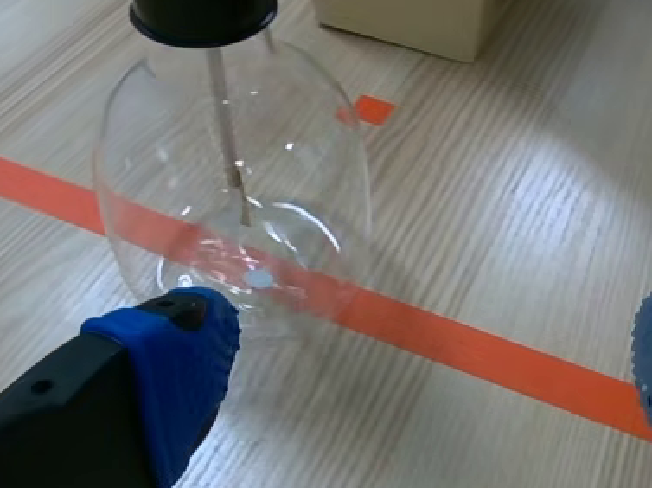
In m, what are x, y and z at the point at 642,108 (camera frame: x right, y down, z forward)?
(0.162, -0.070, 0.340)

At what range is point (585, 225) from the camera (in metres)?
0.29

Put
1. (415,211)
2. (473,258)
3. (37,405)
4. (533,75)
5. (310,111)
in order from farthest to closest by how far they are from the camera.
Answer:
(533,75), (415,211), (473,258), (310,111), (37,405)

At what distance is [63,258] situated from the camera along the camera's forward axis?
295mm

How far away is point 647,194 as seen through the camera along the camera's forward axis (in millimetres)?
299

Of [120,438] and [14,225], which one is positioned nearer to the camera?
[120,438]

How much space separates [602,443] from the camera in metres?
0.22

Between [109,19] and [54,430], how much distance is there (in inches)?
15.11

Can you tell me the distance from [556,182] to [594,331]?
0.08 meters

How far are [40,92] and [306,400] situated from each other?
0.24 meters

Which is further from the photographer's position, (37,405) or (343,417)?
(343,417)

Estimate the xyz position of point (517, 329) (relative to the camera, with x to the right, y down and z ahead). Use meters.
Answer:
(0.074, 0.033, 0.255)

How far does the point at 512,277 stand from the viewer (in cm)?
27.2

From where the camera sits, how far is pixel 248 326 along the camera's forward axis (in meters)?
0.27

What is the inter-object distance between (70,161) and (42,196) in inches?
0.94

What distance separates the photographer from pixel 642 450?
21.9 cm

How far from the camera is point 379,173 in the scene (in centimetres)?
31.7

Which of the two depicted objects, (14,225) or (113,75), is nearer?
(14,225)

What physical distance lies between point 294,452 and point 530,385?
0.09m

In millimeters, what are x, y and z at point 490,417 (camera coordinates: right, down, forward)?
(58, 61, 232)

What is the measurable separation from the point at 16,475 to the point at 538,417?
0.19 metres

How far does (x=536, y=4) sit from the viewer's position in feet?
1.34

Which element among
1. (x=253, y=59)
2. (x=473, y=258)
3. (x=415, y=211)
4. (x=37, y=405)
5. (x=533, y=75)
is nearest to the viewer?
(x=37, y=405)
